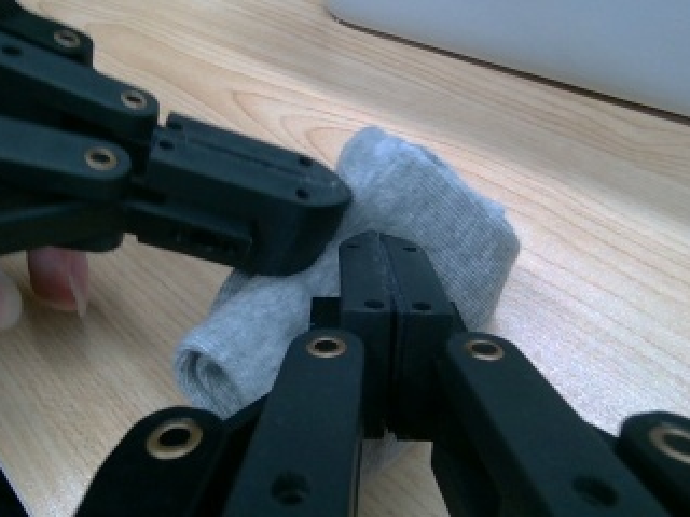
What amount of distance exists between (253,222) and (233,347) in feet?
0.088

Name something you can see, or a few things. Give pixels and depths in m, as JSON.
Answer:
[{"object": "sock", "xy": [432, 207], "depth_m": 0.091}]

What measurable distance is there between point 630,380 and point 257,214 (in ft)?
0.308

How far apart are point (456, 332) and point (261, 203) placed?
0.145 ft

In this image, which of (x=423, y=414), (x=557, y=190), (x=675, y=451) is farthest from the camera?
(x=557, y=190)

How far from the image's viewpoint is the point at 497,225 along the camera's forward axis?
9.3 cm

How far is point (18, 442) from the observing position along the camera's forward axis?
0.393ft

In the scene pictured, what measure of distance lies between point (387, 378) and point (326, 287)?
0.022 metres

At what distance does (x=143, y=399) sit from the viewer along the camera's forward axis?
123mm

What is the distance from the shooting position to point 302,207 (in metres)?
0.088

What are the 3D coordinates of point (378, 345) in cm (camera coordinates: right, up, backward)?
(0.5, -1.4, -7.3)

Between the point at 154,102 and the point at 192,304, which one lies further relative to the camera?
the point at 192,304

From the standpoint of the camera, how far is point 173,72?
216 mm

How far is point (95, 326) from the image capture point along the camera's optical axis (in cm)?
13.8

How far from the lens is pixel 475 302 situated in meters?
0.096

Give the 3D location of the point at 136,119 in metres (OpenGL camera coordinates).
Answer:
(-0.042, 0.028, -0.094)

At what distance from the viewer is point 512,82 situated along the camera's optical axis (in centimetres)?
18.0

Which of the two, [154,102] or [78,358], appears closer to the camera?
[154,102]
